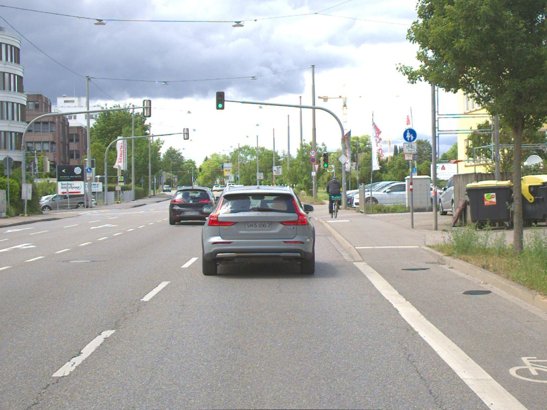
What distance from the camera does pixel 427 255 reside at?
947 inches

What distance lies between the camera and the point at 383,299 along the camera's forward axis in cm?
1519

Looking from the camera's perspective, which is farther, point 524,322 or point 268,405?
point 524,322

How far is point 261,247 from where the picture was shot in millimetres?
17884

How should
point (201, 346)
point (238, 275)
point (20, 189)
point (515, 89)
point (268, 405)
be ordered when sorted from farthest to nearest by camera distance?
point (20, 189) → point (515, 89) → point (238, 275) → point (201, 346) → point (268, 405)

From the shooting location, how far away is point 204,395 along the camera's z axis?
816 centimetres

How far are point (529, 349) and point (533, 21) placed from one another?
11.2 metres

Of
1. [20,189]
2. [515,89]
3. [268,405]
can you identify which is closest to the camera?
[268,405]

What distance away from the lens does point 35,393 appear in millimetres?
8282

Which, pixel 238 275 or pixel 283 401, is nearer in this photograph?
pixel 283 401

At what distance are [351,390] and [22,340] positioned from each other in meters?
3.84

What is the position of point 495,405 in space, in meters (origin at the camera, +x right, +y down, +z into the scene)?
(1.51, 1.35, 7.95)

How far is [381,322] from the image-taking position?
41.6 feet

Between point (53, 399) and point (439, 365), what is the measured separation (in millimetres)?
3330

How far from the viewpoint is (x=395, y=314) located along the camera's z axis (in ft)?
44.1

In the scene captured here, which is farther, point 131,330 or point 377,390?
point 131,330

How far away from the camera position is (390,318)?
13117 millimetres

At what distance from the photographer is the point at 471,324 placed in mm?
12586

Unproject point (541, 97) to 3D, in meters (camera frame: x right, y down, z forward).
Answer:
(5.04, -2.01, 22.00)

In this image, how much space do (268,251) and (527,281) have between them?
4.03 m

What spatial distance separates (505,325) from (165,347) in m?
3.89

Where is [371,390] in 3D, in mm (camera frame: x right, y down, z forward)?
(718, 1345, 8560)

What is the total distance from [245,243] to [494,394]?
9.77 m
